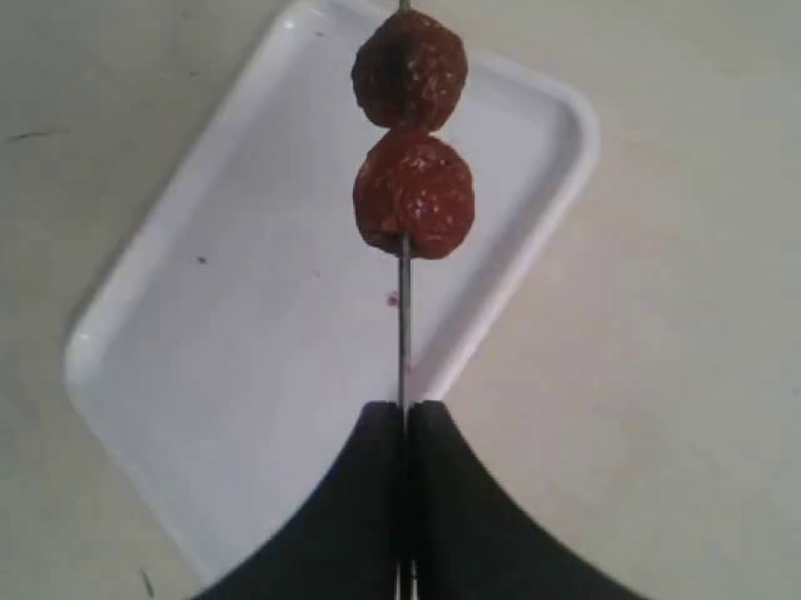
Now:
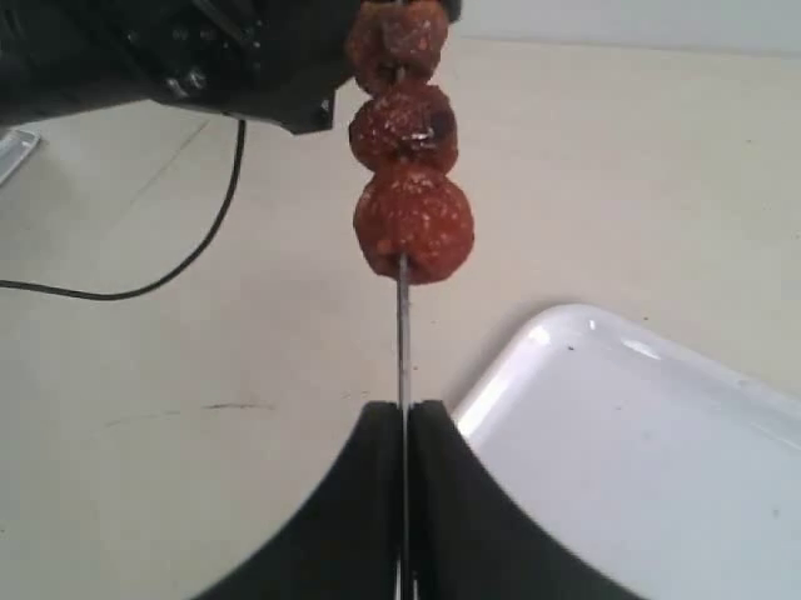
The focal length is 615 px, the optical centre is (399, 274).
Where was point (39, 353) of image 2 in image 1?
out of view
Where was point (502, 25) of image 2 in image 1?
out of view
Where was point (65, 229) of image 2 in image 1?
out of view
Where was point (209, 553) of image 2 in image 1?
[30, 259]
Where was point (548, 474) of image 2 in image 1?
[301, 146]
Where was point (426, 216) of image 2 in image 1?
moved
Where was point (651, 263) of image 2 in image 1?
out of view
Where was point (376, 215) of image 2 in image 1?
moved
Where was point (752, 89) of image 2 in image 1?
out of view
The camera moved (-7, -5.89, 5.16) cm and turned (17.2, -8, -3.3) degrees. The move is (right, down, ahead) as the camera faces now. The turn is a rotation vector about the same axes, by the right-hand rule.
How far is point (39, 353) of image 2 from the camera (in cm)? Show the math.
Match in image 1: out of view, so can't triangulate
Estimated depth: about 58.8 cm
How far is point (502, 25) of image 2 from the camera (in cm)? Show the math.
Match in image 1: out of view, so can't triangulate
Estimated depth: about 47.3 cm
